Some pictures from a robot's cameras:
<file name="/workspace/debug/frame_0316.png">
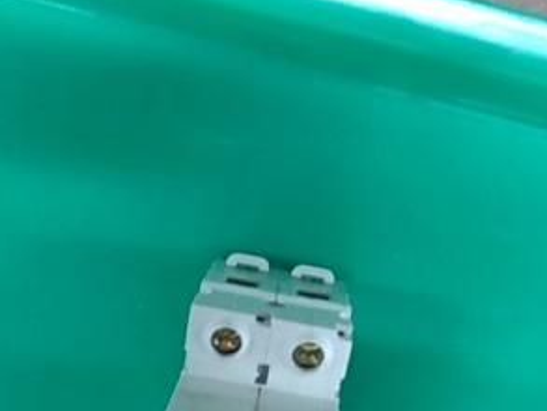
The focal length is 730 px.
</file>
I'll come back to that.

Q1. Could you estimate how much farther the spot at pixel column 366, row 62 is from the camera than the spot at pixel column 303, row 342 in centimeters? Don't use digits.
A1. three centimetres

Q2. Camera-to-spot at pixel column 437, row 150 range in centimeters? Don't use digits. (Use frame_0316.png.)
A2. eighteen centimetres

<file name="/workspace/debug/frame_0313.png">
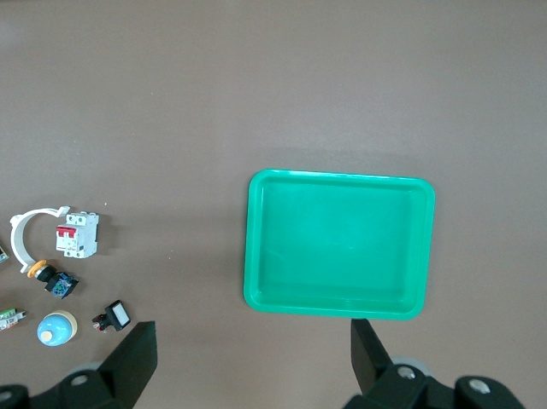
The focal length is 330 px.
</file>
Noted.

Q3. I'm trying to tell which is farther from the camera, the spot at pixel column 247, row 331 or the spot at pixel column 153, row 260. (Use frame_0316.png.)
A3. the spot at pixel column 153, row 260

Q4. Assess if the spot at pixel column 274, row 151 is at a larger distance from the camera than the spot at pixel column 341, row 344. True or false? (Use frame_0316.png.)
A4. true

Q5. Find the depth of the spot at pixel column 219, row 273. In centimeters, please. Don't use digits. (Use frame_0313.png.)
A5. sixty-three centimetres

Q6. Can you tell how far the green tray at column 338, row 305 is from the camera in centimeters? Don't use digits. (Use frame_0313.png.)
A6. sixty-two centimetres

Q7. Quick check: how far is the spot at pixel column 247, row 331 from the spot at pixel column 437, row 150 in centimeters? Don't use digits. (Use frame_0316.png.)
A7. seven centimetres

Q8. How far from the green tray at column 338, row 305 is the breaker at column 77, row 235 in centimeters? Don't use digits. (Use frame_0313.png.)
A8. forty-eight centimetres

